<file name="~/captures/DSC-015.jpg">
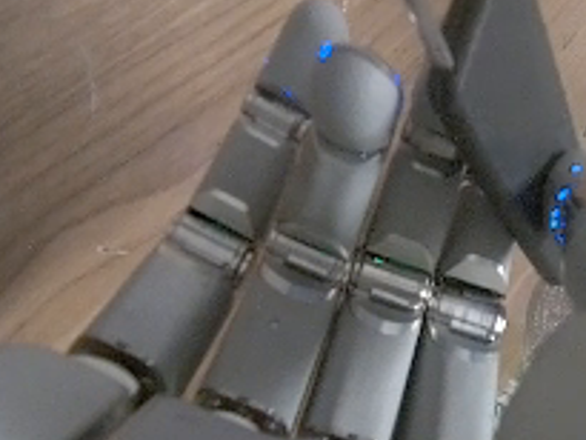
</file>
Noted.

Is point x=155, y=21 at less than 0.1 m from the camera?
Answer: nope
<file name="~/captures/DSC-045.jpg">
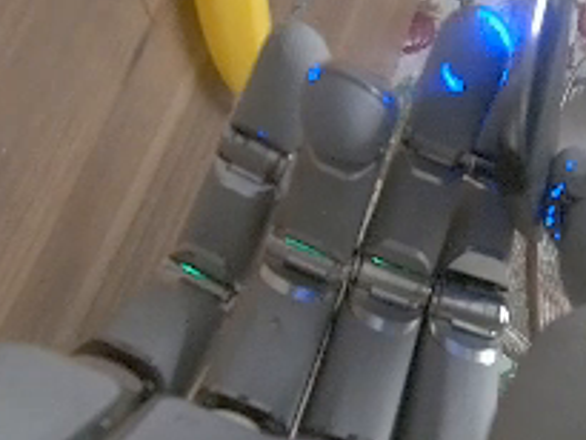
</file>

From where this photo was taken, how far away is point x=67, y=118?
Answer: 0.283 m
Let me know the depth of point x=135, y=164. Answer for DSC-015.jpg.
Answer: 0.239 m
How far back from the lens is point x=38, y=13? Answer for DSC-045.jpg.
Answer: 0.259 m
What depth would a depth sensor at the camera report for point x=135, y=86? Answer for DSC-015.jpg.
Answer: 0.229 m
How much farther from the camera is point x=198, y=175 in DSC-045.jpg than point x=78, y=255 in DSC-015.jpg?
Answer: 0.151 m
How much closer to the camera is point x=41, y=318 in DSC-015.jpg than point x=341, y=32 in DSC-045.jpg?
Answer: 0.313 m
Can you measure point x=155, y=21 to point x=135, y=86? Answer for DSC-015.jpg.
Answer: 0.020 m
